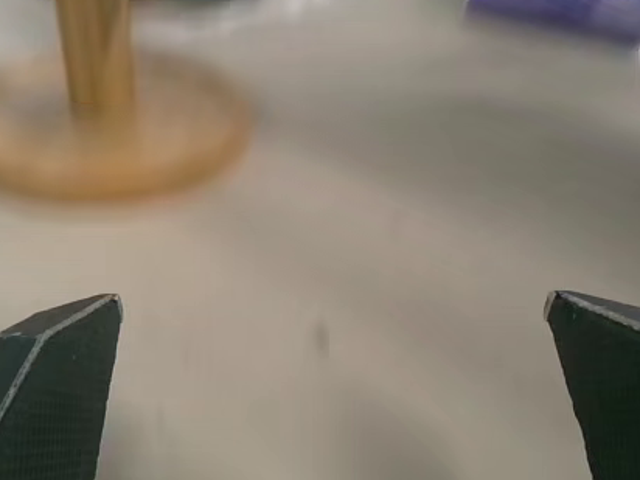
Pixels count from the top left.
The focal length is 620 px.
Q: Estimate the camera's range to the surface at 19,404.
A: 6.2 cm
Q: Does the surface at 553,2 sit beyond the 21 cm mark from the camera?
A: Yes
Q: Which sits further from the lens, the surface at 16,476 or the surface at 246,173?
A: The surface at 246,173
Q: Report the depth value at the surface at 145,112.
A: 24.3 cm
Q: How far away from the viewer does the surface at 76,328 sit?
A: 8.0 cm
